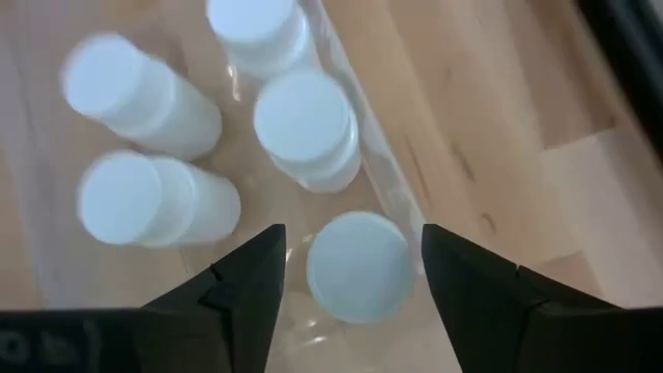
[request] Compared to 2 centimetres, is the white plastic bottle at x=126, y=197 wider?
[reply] Yes
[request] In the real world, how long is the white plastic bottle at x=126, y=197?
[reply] 7.7 centimetres
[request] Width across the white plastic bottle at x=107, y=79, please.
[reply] 3.9 centimetres
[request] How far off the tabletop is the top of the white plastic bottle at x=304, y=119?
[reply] 7.3 centimetres
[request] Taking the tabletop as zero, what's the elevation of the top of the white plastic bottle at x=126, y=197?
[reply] 7.4 centimetres
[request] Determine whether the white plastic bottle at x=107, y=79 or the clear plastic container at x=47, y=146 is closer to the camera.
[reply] The white plastic bottle
